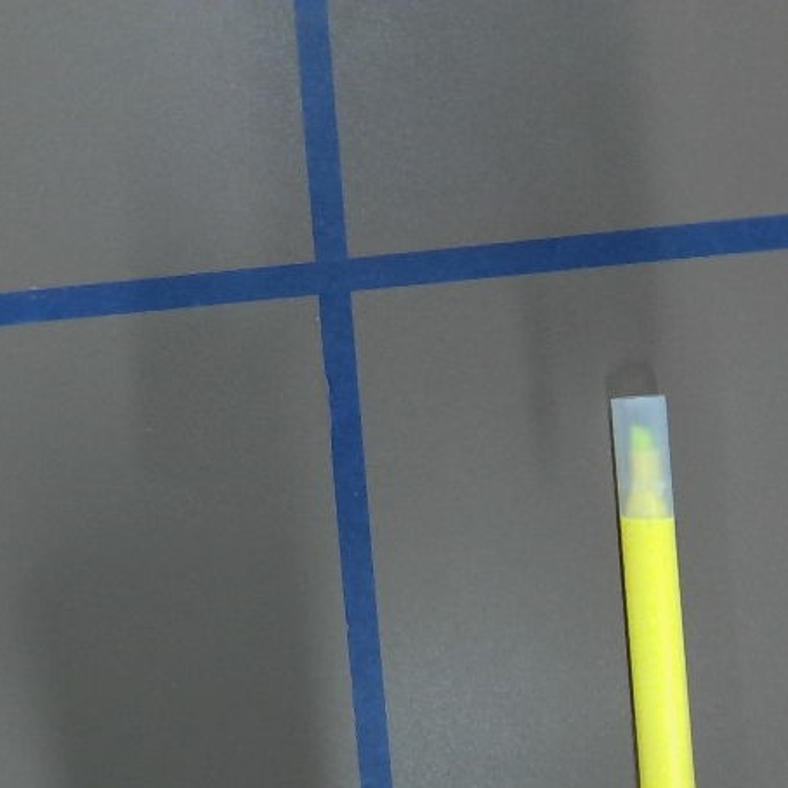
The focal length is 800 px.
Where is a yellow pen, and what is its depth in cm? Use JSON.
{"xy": [641, 438], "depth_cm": 23.7}
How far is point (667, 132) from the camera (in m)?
0.238
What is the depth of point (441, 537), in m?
0.250
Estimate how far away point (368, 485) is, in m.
0.250
